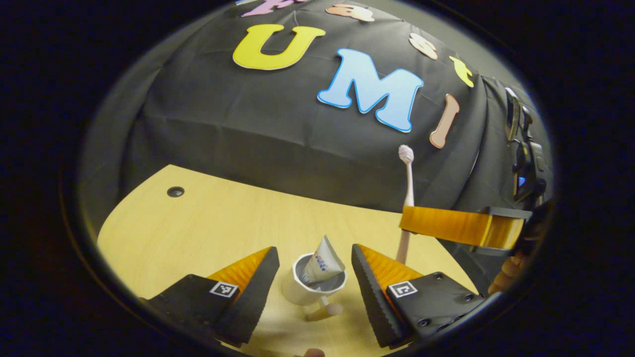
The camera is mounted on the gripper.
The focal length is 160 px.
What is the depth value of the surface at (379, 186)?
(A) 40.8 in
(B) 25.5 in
B
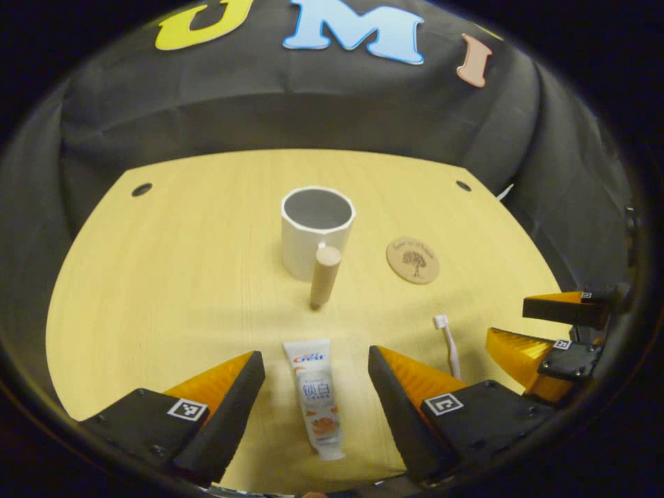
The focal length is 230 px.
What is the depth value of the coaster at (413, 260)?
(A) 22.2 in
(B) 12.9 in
B
